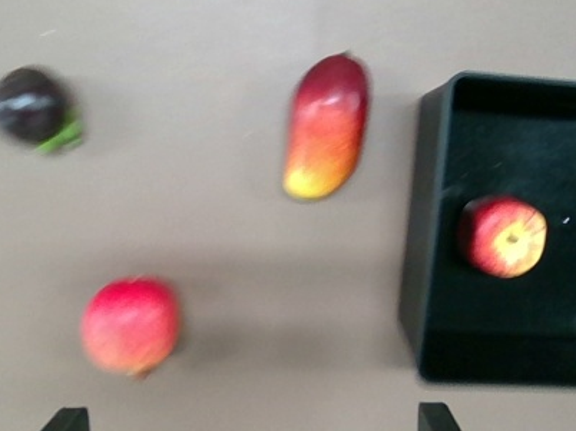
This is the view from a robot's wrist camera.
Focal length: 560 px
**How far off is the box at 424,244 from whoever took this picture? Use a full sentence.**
From the lens, the box at 424,244 is about 439 mm away.

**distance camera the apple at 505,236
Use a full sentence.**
The camera is separated from the apple at 505,236 by 455 mm.

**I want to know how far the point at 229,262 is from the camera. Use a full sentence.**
The point at 229,262 sits 510 mm from the camera.

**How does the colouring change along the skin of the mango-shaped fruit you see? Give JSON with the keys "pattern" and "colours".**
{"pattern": "gradual blend from one end to the other", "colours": ["dark red", "orange", "yellow"]}

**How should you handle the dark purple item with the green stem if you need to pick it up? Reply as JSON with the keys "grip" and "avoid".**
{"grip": "close gently around the rounded purple body", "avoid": "squeezing hard or pulling on the green stem"}

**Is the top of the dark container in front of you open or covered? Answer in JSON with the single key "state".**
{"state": "open"}

